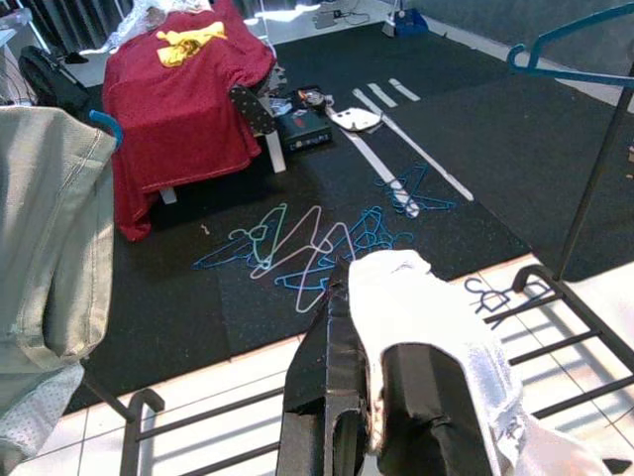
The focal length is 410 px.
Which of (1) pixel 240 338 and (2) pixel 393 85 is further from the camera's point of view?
(2) pixel 393 85

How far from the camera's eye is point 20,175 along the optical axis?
0.798 ft

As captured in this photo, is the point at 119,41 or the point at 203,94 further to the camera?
the point at 119,41

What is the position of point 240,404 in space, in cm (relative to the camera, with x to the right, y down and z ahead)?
(-15.8, 32.5, 78.4)

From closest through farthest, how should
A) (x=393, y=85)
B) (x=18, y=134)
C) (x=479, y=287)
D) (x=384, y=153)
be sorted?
1. (x=18, y=134)
2. (x=479, y=287)
3. (x=384, y=153)
4. (x=393, y=85)

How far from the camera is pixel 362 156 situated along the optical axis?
5.133 feet

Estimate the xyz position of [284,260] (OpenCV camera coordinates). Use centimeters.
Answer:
(-10.8, 6.8, 120.0)

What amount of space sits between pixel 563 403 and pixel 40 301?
33.60 inches

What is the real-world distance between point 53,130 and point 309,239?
3.310 ft

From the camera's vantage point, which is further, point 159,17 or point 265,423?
point 159,17

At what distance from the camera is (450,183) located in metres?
1.39

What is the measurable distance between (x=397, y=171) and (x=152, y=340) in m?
0.98

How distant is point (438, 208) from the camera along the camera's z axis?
1300mm

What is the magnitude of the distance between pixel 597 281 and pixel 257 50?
1.23 metres

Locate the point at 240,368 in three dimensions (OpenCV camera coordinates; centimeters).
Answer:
(-19.3, 31.3, 96.2)

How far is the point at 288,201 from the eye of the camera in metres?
1.41

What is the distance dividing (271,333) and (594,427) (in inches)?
27.91

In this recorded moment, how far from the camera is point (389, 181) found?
142.7 centimetres

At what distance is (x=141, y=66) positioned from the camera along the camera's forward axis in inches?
48.67

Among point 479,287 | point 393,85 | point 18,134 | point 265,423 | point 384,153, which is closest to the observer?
point 18,134

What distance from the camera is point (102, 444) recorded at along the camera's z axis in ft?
2.83

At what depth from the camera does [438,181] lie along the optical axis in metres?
1.40

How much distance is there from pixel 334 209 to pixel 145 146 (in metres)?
0.61
